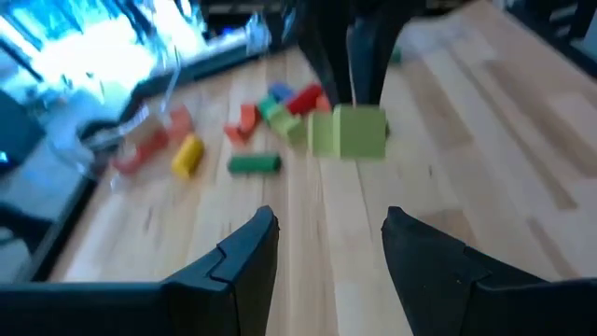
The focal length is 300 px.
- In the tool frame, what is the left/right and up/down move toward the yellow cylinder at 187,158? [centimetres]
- left: 18.3cm / down: 8.3cm
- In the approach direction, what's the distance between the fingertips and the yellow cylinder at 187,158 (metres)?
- approximately 0.339m
